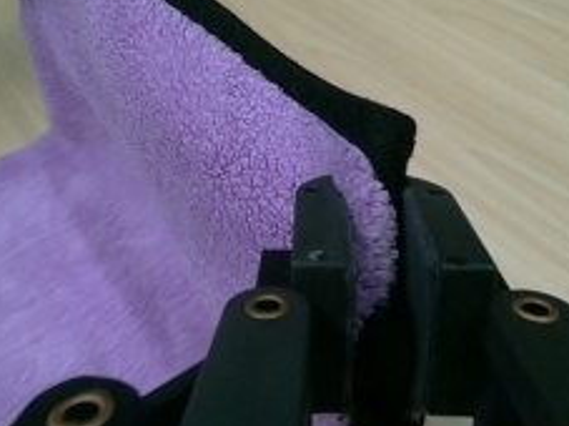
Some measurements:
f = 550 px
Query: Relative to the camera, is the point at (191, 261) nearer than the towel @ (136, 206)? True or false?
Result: true
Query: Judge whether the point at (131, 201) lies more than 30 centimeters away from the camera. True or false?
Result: false
